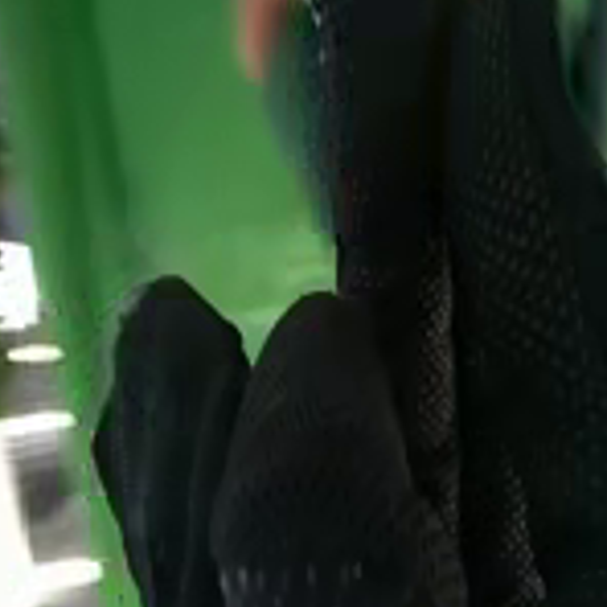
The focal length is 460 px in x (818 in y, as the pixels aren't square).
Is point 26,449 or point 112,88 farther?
point 26,449

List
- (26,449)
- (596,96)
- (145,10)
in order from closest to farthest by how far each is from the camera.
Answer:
(596,96)
(145,10)
(26,449)

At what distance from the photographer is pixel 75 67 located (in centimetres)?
125.5

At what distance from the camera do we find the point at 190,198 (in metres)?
1.244

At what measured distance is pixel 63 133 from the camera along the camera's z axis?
1.240 m

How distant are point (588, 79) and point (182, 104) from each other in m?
0.920

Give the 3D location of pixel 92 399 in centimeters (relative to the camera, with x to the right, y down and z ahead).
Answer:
(-55.6, 14.7, 129.2)

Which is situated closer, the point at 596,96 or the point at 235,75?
the point at 596,96

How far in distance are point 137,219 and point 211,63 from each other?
0.969 ft

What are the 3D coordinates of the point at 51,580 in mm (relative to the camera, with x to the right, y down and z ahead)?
(-2000, 1251, 3851)

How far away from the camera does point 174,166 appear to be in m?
1.238

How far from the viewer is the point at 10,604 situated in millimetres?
3529

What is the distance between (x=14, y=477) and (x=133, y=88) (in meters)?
3.274

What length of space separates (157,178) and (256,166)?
249mm

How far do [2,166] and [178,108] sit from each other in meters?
2.045

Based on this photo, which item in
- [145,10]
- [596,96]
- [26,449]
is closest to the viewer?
[596,96]

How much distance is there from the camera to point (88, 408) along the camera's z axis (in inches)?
50.84

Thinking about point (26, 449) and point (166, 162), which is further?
point (26, 449)

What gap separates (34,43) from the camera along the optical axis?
1.191 m

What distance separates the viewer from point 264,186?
48.92 inches

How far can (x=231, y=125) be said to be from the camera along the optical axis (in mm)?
1225

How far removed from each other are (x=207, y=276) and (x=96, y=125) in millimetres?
346

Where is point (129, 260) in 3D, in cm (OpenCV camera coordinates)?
(-45.3, -6.1, 128.5)
